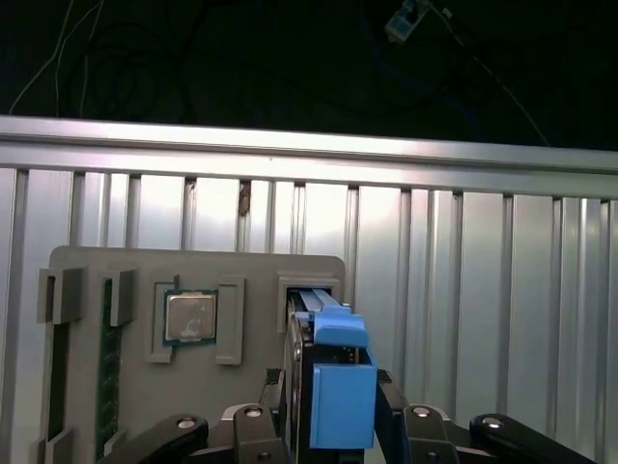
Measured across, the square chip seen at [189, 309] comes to 3.2 cm.
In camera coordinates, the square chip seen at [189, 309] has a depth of 25.9 cm.
